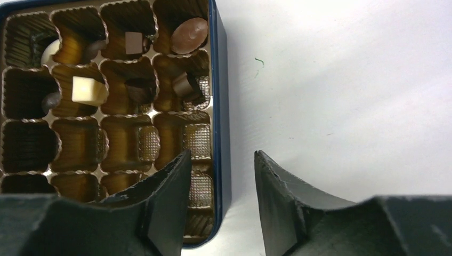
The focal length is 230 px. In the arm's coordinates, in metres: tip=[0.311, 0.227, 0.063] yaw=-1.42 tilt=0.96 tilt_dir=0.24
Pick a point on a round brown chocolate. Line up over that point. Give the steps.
Round brown chocolate: at (188, 37)
Spot straight below the gripper: (223, 154)
Offset right in the image ≈ -0.034 m
Offset up in the image ≈ 0.097 m
Image right, in the arm's axes = (cos(yaw), sin(yaw)) = (cos(-1.42), sin(-1.42)) = (0.150, -0.989)
Image up, in the arm's axes = (-sin(yaw), cos(yaw)) = (0.989, 0.150)
Move = offset right × image right + offset up × image up = -0.034 × (0.150, -0.989) + 0.097 × (0.989, 0.150) = (0.091, 0.048) m
Goal = tip + move = (0.311, 0.227) + (0.091, 0.048) = (0.402, 0.275) m
Distance to move = √(0.091² + 0.048²) = 0.103 m
Lined up before the move (within 0.02 m)? 0.103 ≥ 0.02, so no
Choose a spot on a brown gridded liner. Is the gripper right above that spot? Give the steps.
Brown gridded liner: at (80, 151)
Spot straight below the gripper: (223, 154)
Offset right in the image ≈ -0.133 m
Offset up in the image ≈ 0.000 m
Image right, in the arm's axes = (cos(yaw), sin(yaw)) = (cos(-1.42), sin(-1.42)) = (0.150, -0.989)
Image up, in the arm's axes = (-sin(yaw), cos(yaw)) = (0.989, 0.150)
Move = offset right × image right + offset up × image up = -0.133 × (0.150, -0.989) + 0.000 × (0.989, 0.150) = (-0.020, 0.132) m
Goal = tip + move = (0.311, 0.227) + (-0.020, 0.132) = (0.291, 0.359) m
Distance to move = √((-0.020)² + 0.132²) = 0.134 m
Lined up (within 0.02 m)? 0.134 ≥ 0.02, so no
